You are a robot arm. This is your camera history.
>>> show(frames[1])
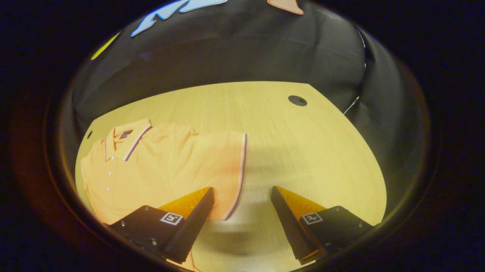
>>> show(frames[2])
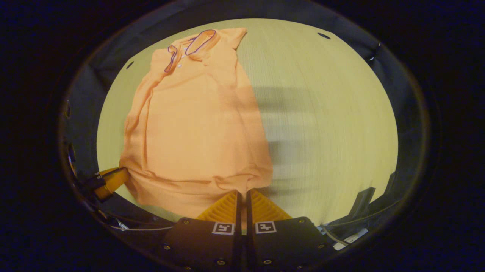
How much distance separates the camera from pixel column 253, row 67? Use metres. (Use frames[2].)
around 0.18 m
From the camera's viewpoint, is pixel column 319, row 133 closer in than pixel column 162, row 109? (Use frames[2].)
yep
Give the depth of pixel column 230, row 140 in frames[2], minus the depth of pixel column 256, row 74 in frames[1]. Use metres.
-0.27 m
